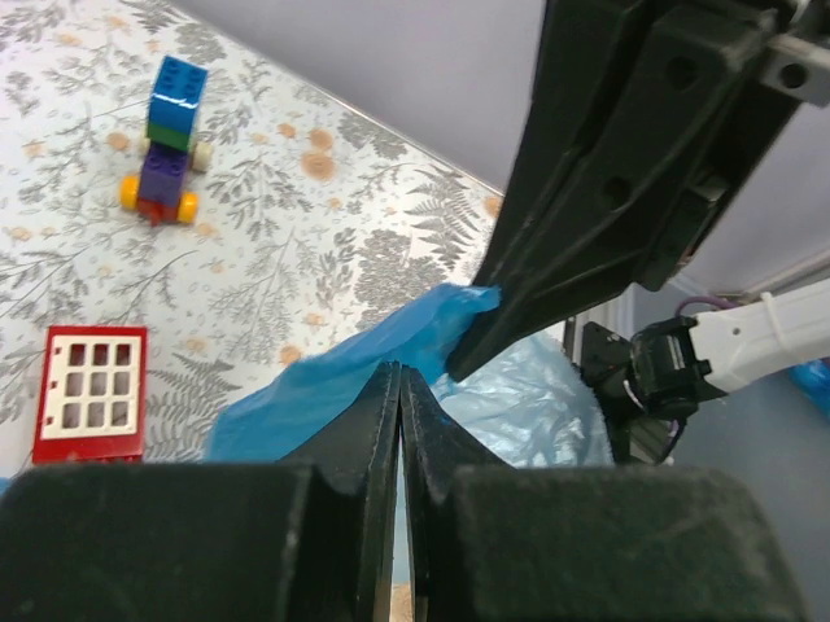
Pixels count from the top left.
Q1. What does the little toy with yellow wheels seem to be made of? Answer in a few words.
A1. Plastic toy bricks

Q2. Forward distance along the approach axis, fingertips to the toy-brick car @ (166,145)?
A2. Roughly 28.2 cm

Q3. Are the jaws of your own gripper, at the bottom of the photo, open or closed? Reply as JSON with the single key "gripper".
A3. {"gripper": "closed"}

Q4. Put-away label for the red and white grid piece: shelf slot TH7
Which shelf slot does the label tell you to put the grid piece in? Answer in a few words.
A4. Slot TH7

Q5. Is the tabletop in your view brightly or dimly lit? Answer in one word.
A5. Brightly

